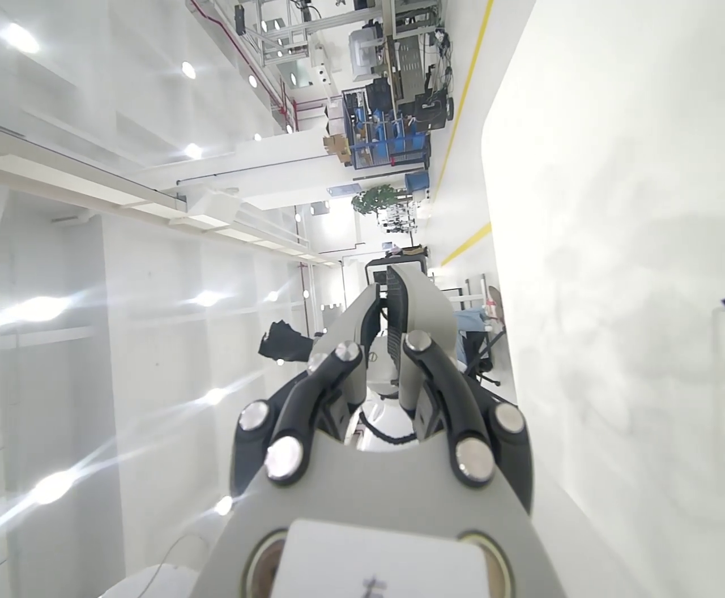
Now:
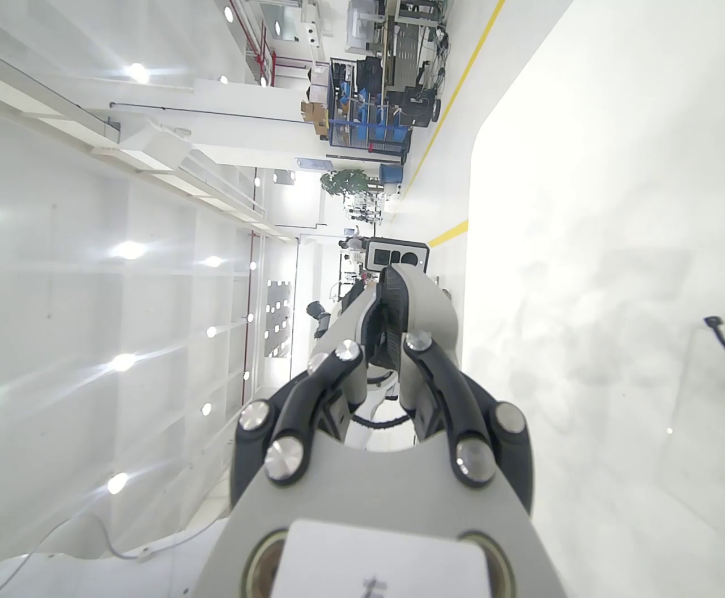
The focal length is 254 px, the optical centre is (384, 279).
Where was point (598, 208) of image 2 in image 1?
[610, 183]
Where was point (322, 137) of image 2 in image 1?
[346, 164]
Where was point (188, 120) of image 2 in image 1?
[235, 180]
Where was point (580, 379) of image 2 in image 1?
[628, 370]
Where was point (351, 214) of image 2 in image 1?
[386, 228]
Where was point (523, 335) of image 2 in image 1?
[563, 328]
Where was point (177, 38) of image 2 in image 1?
[216, 114]
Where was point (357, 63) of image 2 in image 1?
[366, 88]
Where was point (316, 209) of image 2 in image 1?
[353, 231]
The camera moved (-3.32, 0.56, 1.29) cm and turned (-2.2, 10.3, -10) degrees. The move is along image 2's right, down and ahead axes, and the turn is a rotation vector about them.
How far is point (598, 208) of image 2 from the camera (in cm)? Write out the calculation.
Same point in image 1: (610, 183)
Lens distortion: small
Corrected for the turn = (610, 183) rotated by (2.2, -10.3, 10) degrees = (553, 218)
Disparity in x = 553 - 598 = -45 px
Pixels from centre = 553 - 384 = 169 px
Depth = (focal length * move right - pixels from centre * move ahead) / disparity = (254 * (-3.32) - 169 * 1.29) / (-45) = (-843.28 - 218.01) / (-45) = -1061.29 / (-45) = 23.6 cm
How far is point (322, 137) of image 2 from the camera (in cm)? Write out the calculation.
Same point in image 1: (346, 164)
Lens distortion: small
Corrected for the turn = (346, 164) rotated by (2.2, -10.3, 10) degrees = (320, 138)
Disparity in x = 320 - 322 = -2 px, too small to triangulate
Estimated depth: about 489.4 cm
